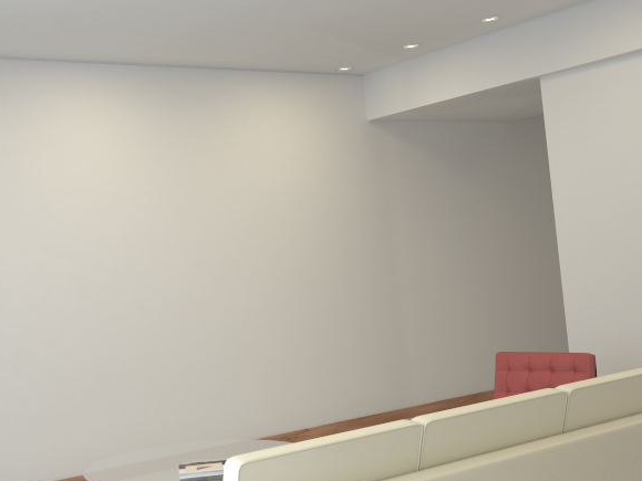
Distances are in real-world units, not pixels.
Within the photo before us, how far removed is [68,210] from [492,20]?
3.48 m

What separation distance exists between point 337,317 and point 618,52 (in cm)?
328

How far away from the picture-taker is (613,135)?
7.16m

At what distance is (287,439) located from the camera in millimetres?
8274

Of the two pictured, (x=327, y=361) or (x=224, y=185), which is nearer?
(x=224, y=185)

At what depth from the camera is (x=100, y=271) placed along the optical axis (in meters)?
7.34

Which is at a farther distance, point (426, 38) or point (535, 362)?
point (426, 38)

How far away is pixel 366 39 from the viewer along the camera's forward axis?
7629 millimetres

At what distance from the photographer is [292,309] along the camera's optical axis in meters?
8.42

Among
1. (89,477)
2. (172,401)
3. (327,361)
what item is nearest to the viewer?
(89,477)

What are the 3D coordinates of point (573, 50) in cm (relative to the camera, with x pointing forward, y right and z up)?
(727, 184, 139)

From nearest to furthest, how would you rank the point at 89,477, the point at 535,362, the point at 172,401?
the point at 89,477 → the point at 535,362 → the point at 172,401

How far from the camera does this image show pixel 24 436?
689 centimetres

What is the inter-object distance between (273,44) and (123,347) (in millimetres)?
2594

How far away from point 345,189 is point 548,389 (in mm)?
5075

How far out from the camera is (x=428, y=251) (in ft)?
31.0

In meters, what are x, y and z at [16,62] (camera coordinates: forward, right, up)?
(7.04, -2.24, 1.31)

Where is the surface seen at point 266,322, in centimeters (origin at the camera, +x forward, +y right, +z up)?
(824, -46, -69)

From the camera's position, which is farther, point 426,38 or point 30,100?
point 426,38

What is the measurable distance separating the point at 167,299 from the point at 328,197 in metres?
1.86

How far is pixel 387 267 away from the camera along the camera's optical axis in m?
9.12

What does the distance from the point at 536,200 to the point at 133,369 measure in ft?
16.3

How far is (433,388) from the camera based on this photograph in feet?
30.7
